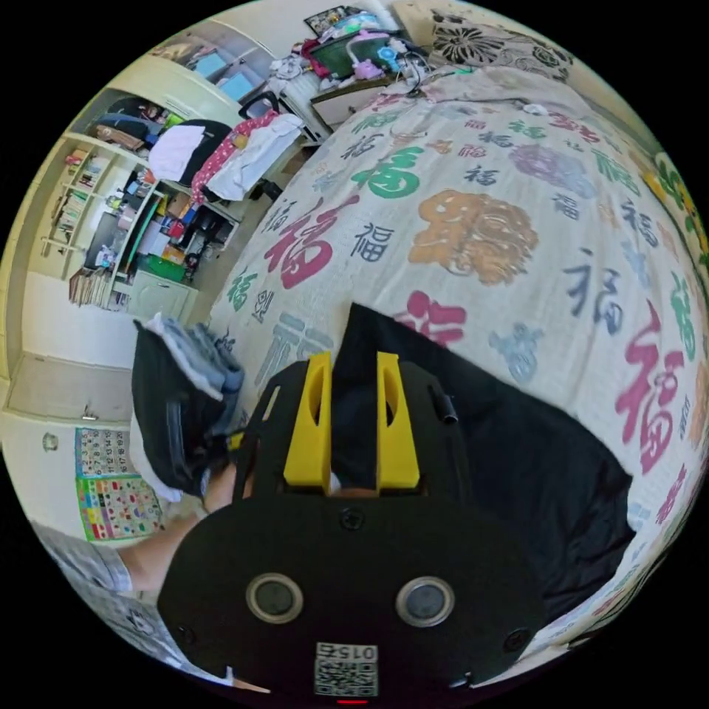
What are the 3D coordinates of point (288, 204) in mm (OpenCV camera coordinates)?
(-157, -358, 386)

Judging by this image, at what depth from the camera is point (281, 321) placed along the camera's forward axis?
1.031 feet

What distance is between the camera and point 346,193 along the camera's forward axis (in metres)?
0.298

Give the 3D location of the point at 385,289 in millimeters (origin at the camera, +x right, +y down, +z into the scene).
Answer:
(36, -86, 245)

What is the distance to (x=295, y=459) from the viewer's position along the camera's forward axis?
6.3 cm

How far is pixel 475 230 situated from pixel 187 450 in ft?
1.698

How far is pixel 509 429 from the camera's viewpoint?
0.164m

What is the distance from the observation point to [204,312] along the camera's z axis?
1269mm

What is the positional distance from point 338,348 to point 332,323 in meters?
0.036

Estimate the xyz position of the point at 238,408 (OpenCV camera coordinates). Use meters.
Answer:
(-0.218, 0.091, 0.341)

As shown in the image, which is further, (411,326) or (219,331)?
(219,331)

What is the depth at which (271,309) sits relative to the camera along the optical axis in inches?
12.94

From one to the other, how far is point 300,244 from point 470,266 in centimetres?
27.4

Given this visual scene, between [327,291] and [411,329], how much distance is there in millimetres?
133

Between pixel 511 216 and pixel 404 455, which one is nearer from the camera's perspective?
pixel 404 455

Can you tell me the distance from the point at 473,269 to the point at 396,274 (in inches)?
3.70

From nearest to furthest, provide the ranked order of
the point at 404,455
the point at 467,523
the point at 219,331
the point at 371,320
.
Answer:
the point at 467,523, the point at 404,455, the point at 371,320, the point at 219,331

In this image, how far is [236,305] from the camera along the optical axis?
387 millimetres

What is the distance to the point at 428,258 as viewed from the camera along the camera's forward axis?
0.226 m

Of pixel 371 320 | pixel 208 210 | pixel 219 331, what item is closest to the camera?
pixel 371 320

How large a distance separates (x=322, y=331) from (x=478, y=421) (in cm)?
21.9

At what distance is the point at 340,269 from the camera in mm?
278

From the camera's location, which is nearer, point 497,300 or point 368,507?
point 368,507
